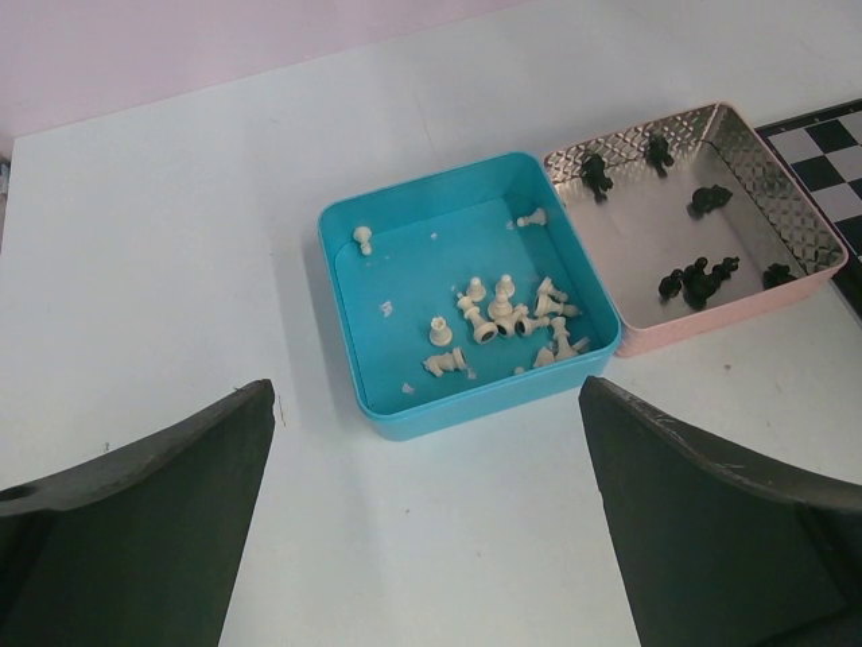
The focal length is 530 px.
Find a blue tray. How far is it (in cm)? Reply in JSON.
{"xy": [445, 229], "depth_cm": 45.9}
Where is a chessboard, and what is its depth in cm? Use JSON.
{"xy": [818, 144], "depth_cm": 44.6}
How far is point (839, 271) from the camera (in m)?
0.401
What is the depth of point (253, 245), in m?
0.475
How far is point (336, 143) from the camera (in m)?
0.520
